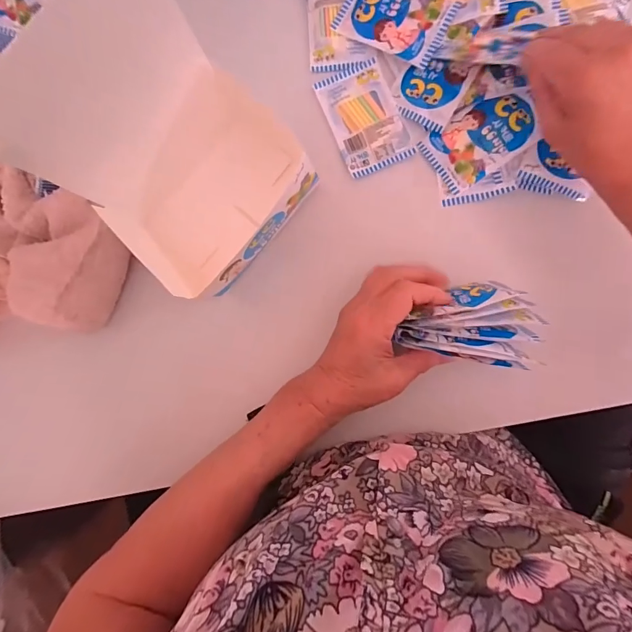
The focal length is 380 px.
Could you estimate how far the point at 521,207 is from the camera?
34.6 centimetres

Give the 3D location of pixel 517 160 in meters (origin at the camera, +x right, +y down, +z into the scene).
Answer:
(0.178, -0.139, 0.318)

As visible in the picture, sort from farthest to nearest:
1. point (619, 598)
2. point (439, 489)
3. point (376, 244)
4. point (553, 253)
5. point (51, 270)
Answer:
1. point (376, 244)
2. point (553, 253)
3. point (51, 270)
4. point (439, 489)
5. point (619, 598)

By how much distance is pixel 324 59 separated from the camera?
0.34 m

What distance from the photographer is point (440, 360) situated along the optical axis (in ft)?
1.05

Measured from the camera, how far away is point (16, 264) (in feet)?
1.03

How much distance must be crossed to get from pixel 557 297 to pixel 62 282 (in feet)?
1.42

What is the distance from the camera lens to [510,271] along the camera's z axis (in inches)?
14.58

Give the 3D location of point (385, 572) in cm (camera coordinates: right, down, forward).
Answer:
(3.6, 12.9, 21.6)

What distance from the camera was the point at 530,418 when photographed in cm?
35.2

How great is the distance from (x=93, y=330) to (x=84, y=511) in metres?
0.27

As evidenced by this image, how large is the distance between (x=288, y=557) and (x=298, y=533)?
0.044 feet

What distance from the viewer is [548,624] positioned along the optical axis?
187 millimetres

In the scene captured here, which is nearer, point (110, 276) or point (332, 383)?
point (332, 383)

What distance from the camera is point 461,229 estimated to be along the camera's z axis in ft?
1.24

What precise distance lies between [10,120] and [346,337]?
0.24 metres

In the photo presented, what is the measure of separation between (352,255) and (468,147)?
0.502ft

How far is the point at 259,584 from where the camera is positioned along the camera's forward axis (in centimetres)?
21.2

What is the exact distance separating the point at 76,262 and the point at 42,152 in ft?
0.38

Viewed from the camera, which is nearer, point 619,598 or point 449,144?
point 619,598

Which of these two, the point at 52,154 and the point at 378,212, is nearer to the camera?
the point at 52,154

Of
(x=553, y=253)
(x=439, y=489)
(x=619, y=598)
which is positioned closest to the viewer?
(x=619, y=598)

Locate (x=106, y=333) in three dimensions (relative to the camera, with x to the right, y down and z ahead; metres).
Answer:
(-0.189, 0.012, 0.351)
